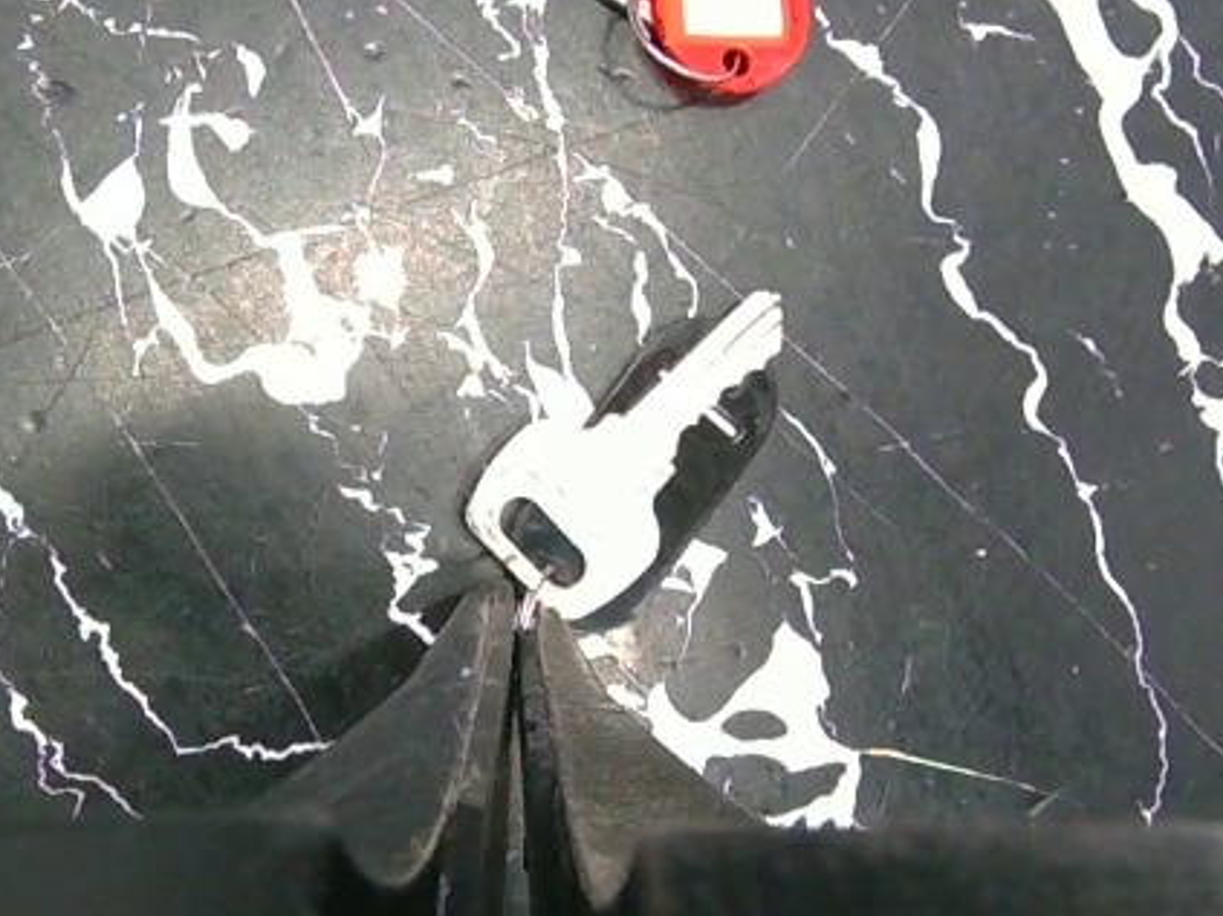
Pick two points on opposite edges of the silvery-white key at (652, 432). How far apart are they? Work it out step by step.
Physical size ≈ 5.3 cm
Endpoints: (513, 572), (778, 306)
Apparent size = √((778 - 513)² + (572 - 306)²) = 375 px
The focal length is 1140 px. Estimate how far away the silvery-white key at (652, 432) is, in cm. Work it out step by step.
Distance = focal length × physical size / apparent size = 1140 × 5.3 / 375 = 16.1 cm
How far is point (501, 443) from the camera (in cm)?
15.2
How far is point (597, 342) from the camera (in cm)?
15.5
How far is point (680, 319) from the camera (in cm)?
15.8
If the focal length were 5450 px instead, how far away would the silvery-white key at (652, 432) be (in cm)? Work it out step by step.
Distance = focal length × physical size / apparent size = 5450 × 5.3 / 375 = 77.0 cm
